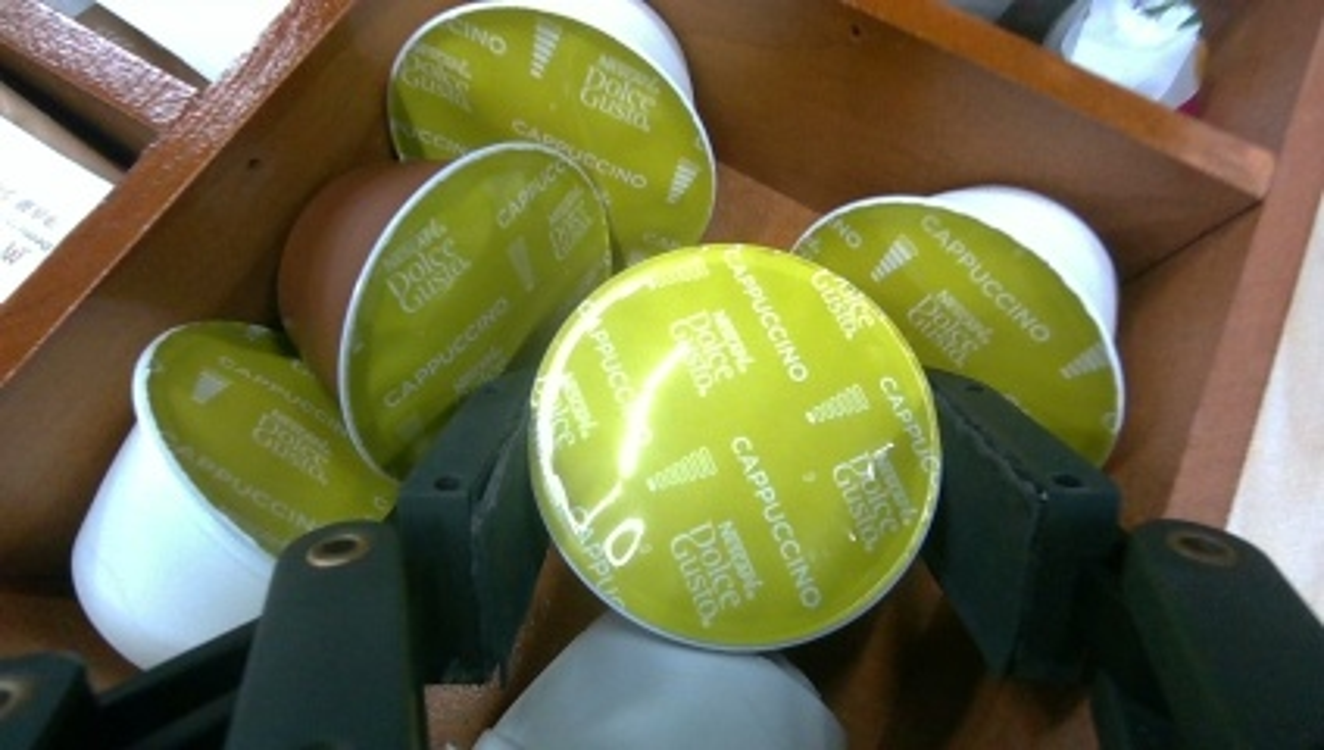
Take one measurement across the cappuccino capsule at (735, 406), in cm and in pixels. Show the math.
Real span ≈ 4.5 cm
Opposite edges: (735, 245), (735, 648)
Span in the image = 648 - 245 = 403 px
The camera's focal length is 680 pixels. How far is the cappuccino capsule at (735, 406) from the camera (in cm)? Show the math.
Depth = focal length * real span / span in the image = 680 * 4.5 / 403 = 7.6 cm
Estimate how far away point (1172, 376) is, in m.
0.087
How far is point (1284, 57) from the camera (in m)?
0.102
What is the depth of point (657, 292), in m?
0.080
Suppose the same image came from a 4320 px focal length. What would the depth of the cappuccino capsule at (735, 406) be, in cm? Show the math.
Depth = focal length * real span / span in the image = 4320 * 4.5 / 403 = 48.2 cm
